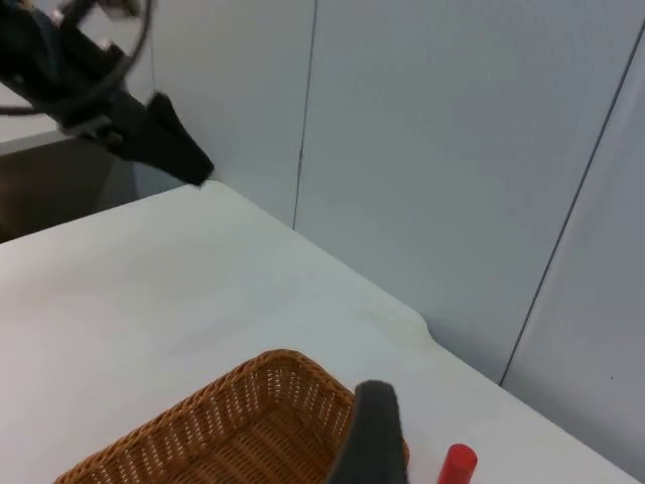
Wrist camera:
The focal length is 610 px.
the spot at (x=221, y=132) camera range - 43.3 in
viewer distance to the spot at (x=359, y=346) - 32.0 in
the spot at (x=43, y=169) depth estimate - 56.5 in
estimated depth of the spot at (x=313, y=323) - 33.1 in
